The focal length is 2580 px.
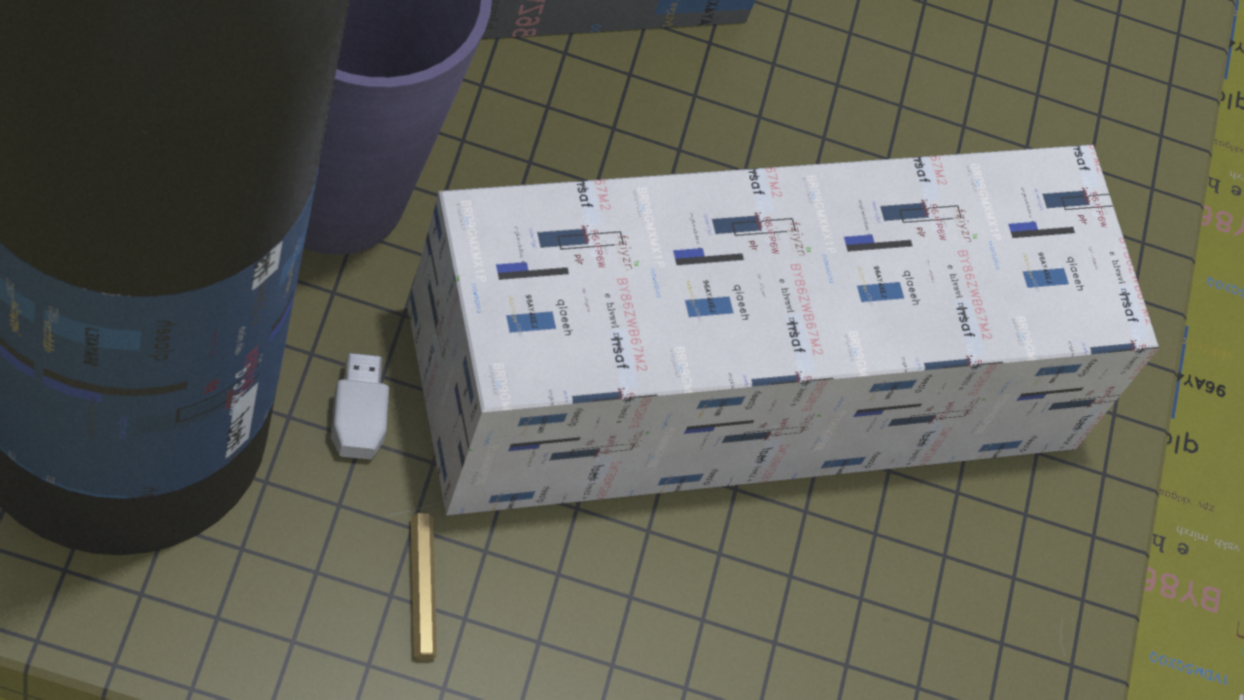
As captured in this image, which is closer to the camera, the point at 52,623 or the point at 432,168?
the point at 52,623

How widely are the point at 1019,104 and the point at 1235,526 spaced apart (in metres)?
0.823

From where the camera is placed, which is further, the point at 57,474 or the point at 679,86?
the point at 679,86

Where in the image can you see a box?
(770, 324)

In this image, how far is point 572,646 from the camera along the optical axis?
0.755 m

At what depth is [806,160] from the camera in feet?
2.796

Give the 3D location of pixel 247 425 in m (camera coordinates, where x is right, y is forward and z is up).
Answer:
(-0.103, 0.706, -0.021)

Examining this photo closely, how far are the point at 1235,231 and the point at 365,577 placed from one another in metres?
1.118

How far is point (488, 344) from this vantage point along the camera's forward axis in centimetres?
71.5

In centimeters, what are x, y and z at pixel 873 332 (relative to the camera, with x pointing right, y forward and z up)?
(7.2, 74.2, 0.5)

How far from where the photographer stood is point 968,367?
74.5 cm

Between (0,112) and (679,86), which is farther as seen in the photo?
(679,86)

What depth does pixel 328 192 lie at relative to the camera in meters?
0.760

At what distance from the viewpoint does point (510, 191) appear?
0.740m

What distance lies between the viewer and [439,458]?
0.768 meters

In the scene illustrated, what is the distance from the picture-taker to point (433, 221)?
0.746 m

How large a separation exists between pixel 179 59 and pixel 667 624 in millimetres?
291

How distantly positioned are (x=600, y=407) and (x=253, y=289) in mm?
127
